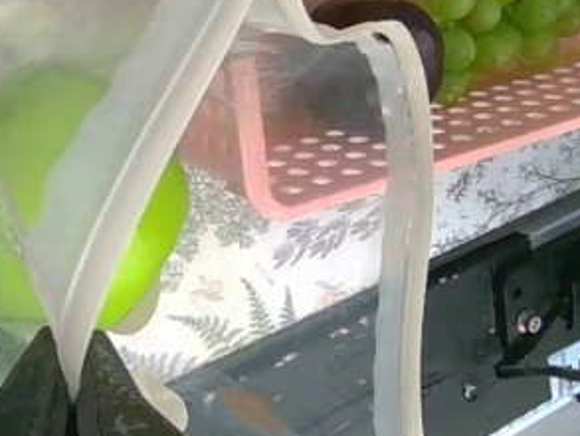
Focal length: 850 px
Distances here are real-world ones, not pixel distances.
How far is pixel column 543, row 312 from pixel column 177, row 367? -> ~24.4 cm
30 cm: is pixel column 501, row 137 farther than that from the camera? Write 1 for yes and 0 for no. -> 1
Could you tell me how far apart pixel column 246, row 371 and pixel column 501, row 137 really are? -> ~16.8 cm
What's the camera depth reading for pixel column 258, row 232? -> ~43.4 cm
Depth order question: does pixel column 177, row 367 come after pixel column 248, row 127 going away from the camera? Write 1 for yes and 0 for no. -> 1
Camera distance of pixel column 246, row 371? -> ~45.0 cm
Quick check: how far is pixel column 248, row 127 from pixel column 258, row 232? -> ~12.4 cm
